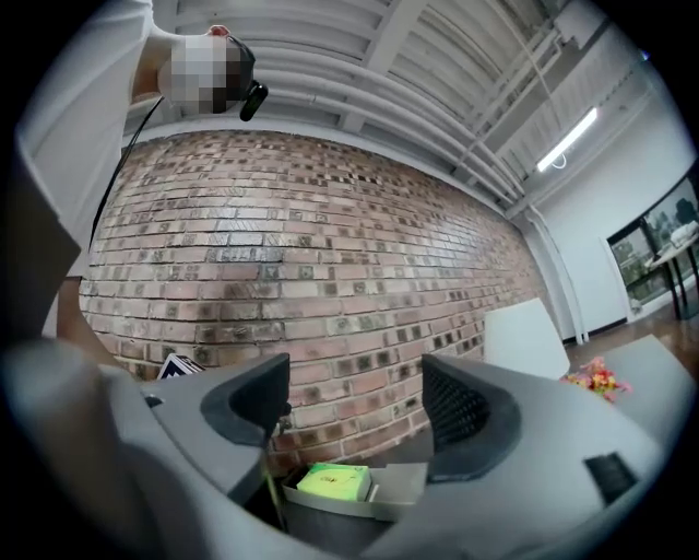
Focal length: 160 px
The real-world distance between point [255, 242] and point [413, 335] is approximately 64 cm.
From where the picture was taken, point [475, 325] is about 71 cm away.
In this image, the depth of point [413, 335] is roughly 56 cm.
In camera coordinates, point [449, 240] has a depth of 92 cm.
Along the camera's viewing axis, point [316, 218] is 63 cm out.
As the crow flies, point [277, 323] to point [449, 240] is 102 cm.
The segment joining point [316, 218] and point [475, 325] has a length of 91 cm.
The camera is separated from point [277, 323] by 43 cm.
